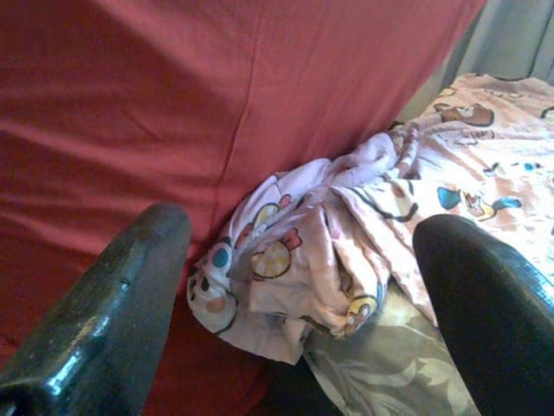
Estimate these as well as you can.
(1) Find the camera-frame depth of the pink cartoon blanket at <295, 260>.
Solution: 0.478 m
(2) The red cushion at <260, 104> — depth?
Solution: 0.381 m
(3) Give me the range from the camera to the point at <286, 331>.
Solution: 0.496 m
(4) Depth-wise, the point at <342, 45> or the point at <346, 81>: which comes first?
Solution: the point at <342, 45>
